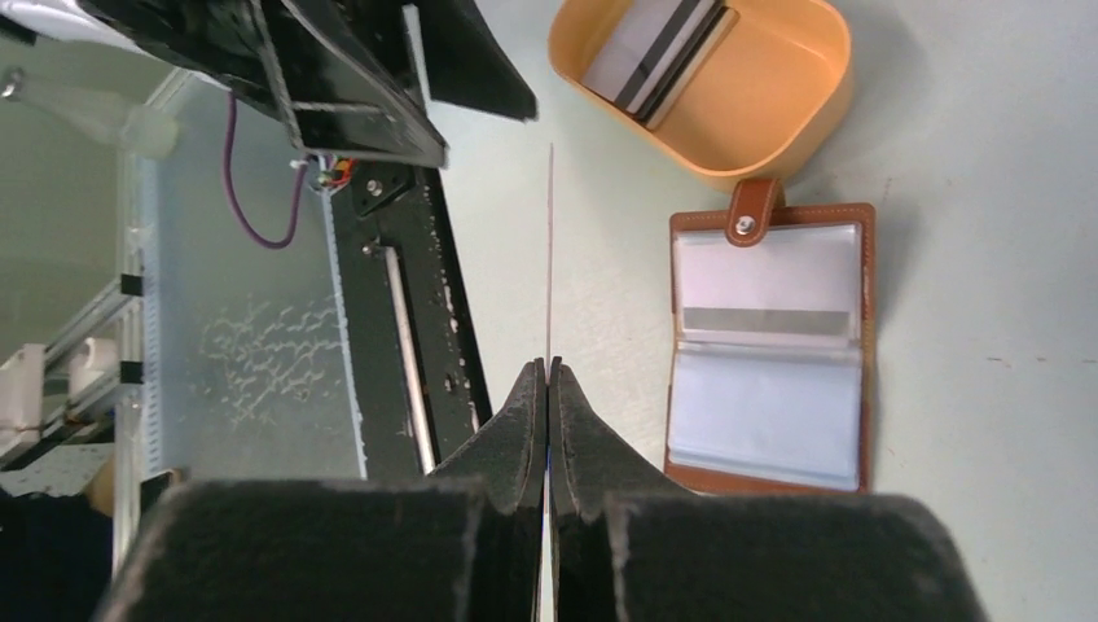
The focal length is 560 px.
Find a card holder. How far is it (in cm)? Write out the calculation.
Pixel: (772, 262)
Opposite edges: (674, 334), (874, 339)
Size in the image = √((874 − 674)² + (339 − 334)²) = 200 px
True size ≈ 10.1 cm
Distance = focal length × true size ÷ size in the image = 560 × 10.1 ÷ 200 = 28.3 cm
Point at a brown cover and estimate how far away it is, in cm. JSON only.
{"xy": [760, 195], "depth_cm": 27.6}
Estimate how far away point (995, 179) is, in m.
0.26
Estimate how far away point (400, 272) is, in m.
0.47
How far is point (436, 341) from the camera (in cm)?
43.7
